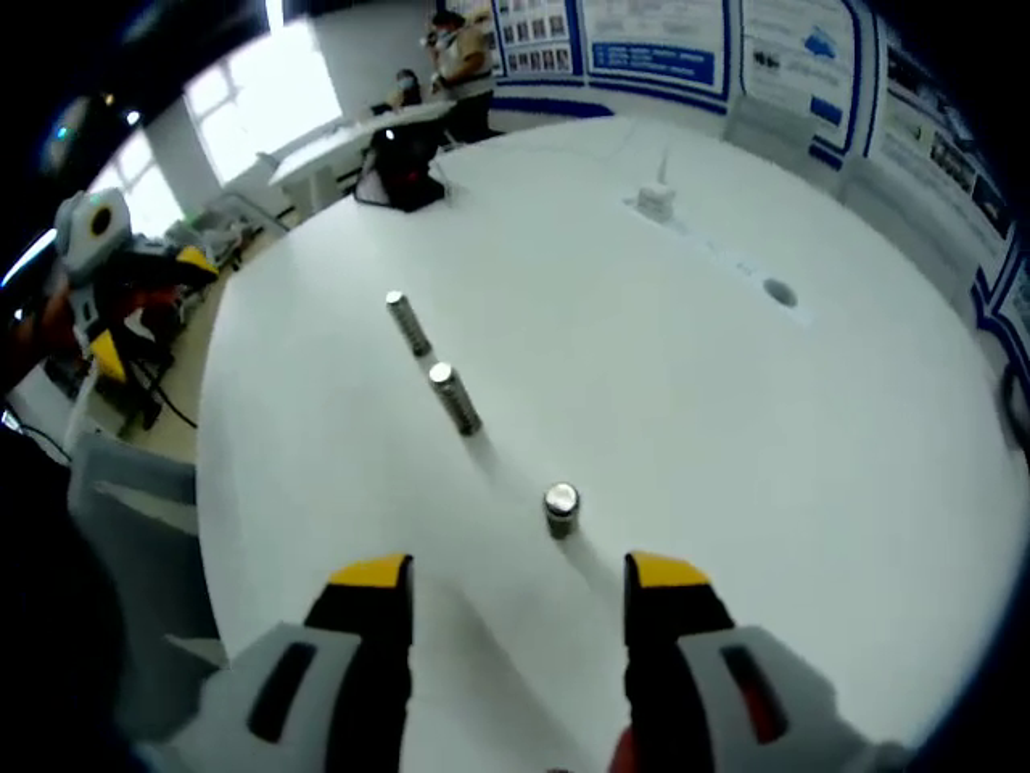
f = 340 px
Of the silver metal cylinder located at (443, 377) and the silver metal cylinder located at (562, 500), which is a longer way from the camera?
The silver metal cylinder located at (443, 377).

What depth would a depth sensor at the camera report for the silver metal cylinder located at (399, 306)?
21.1 centimeters.

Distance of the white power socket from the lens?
30.1 centimeters.

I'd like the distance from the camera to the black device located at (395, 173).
41.5 centimeters.

